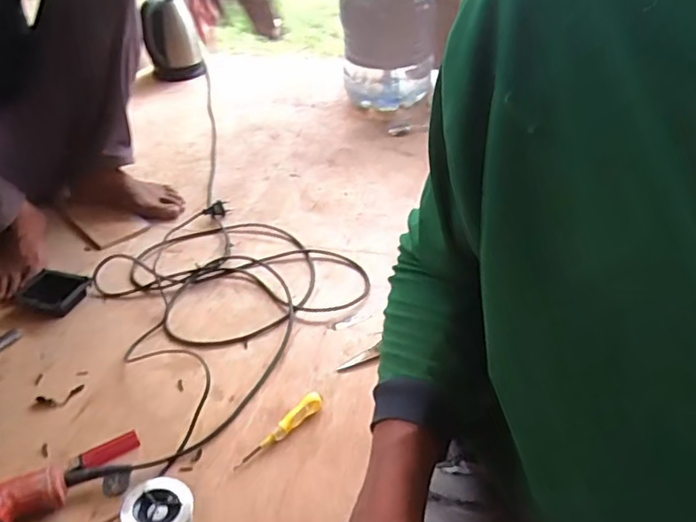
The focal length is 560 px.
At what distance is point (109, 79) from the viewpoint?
115.7 cm

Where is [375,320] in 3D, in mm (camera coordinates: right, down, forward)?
(43, 93, 866)

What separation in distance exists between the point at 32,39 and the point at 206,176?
408 millimetres

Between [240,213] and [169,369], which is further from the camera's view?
[240,213]

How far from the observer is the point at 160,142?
137.5cm

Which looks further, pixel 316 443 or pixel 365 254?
pixel 365 254

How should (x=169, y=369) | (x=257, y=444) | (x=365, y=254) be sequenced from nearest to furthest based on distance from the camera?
(x=257, y=444)
(x=169, y=369)
(x=365, y=254)

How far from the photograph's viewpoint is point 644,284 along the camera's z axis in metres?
0.238

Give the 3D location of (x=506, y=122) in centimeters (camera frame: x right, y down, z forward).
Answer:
(6.8, -6.0, 24.2)

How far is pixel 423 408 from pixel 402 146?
3.303 ft

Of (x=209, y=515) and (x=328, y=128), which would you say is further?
(x=328, y=128)

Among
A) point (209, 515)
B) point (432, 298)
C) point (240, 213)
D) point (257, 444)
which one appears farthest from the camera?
point (240, 213)

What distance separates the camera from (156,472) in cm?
65.0

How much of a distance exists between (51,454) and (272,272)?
429mm

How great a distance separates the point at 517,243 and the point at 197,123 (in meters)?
1.321

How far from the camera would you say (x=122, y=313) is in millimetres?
904

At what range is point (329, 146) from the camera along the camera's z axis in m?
1.328

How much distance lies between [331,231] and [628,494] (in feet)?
2.606

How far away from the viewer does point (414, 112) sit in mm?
1488

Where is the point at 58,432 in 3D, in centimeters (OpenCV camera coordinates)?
(-36.1, 21.4, 69.8)

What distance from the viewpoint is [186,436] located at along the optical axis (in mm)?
695

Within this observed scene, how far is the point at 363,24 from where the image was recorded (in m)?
1.251

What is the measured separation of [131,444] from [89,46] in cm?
80.8
